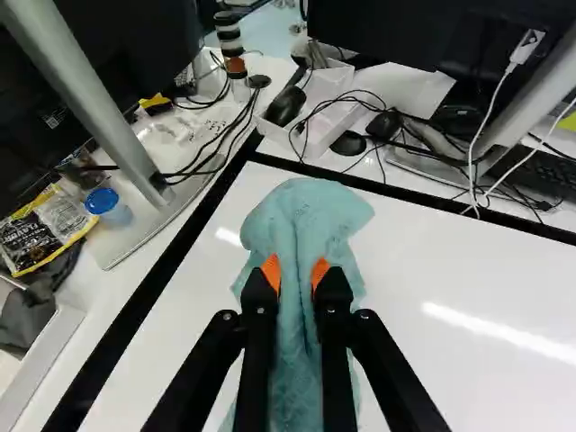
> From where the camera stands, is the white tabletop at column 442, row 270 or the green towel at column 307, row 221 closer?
green towel
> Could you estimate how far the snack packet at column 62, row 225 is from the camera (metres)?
0.403
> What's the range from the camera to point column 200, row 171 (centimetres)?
48.8
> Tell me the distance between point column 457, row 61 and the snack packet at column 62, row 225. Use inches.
30.9
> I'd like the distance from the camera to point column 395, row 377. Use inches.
3.6
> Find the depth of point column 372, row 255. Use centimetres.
35.2
